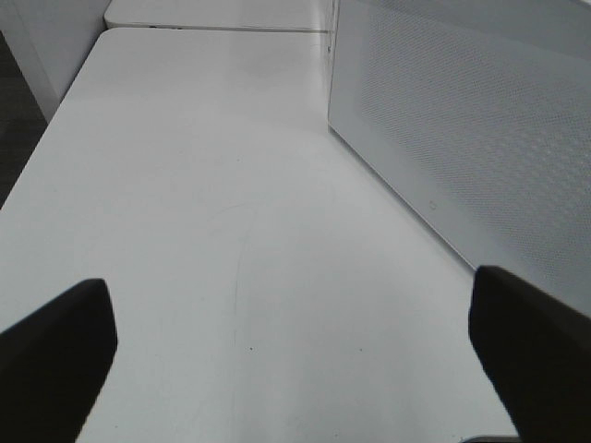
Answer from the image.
Between the surface at (317, 34) and the surface at (347, 53), the one lying at greater depth is the surface at (317, 34).
In this image, the depth of the surface at (107, 63) is roughly 0.64 m.
The surface at (570, 374) has a depth from the camera of 0.08 m.
Seen from the camera, the surface at (365, 401) lies at a depth of 0.35 m.
The z-distance from the camera to the surface at (53, 174) is 0.50 m.
The surface at (453, 340) is at a depth of 0.38 m.
distance from the surface at (347, 53) to the surface at (365, 401) is roughly 0.32 m
